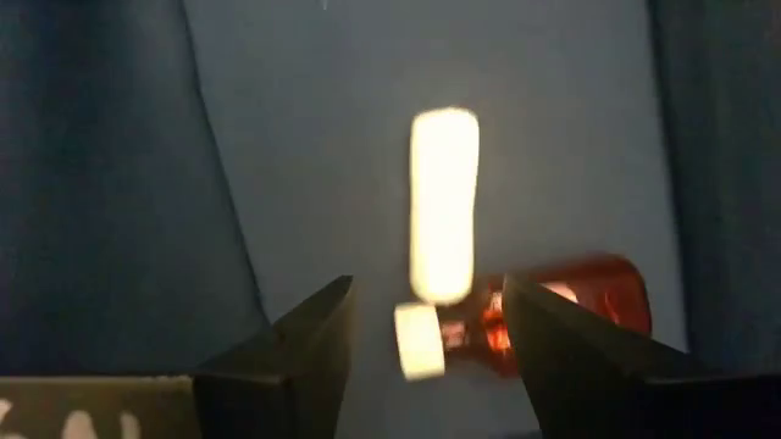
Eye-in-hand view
(1) For the fingers to point straight at the red bottle at column 611, row 289, how much horizontal and vertical travel is needed? Use a full sentence.
Solution: The sideways and vertical offset from the gripper's axis to the red bottle at column 611, row 289 is 83mm right and 30mm down.
(2) find the forward offset of the red bottle at column 611, row 289 from the fingertips along the gripper's axis
Use a full sentence.
Solution: For the fingertips to be even with the red bottle at column 611, row 289, the arm must advance 50mm.
